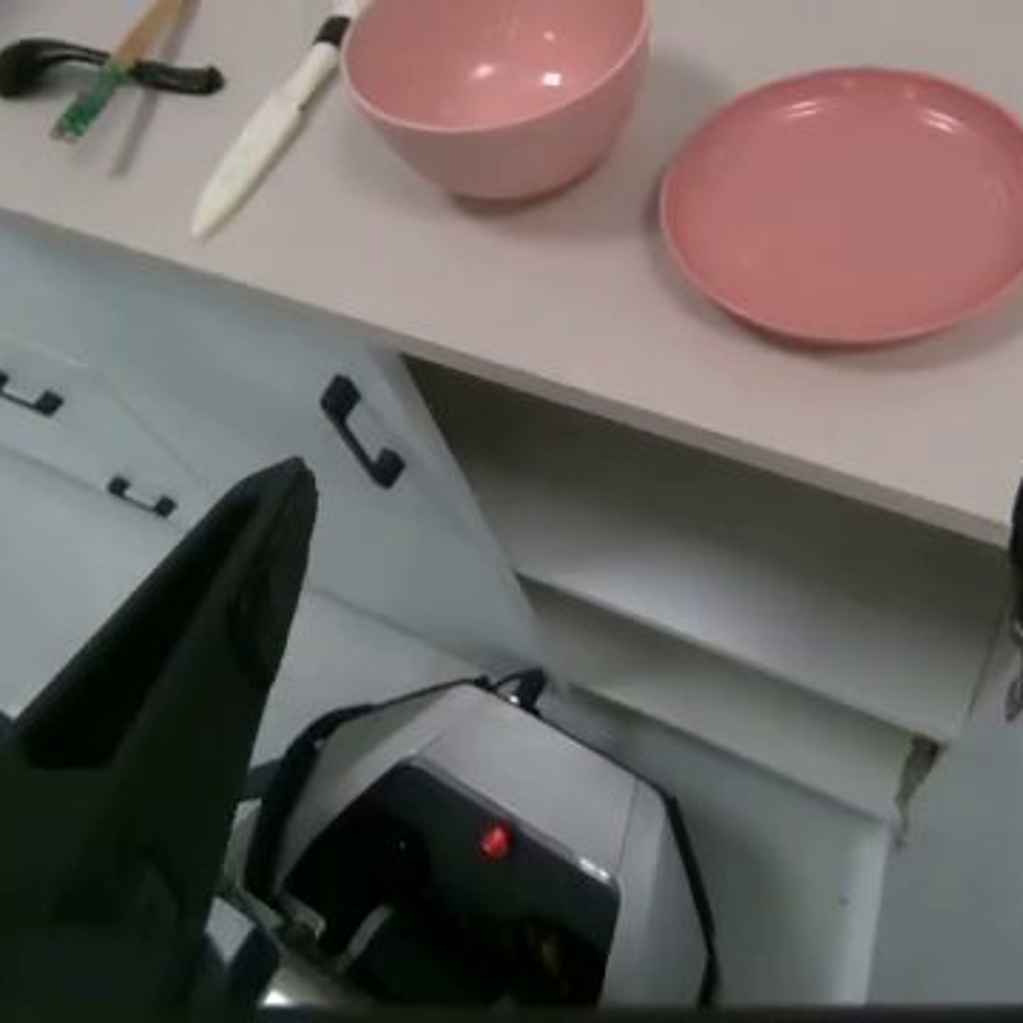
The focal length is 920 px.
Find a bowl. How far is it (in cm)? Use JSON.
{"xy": [493, 83], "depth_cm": 48.0}
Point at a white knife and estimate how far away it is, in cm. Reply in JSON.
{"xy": [274, 126], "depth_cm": 51.2}
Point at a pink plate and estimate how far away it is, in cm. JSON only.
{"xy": [859, 200], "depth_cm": 43.0}
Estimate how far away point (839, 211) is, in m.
0.430
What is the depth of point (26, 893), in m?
0.063
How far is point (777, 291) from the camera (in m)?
0.412
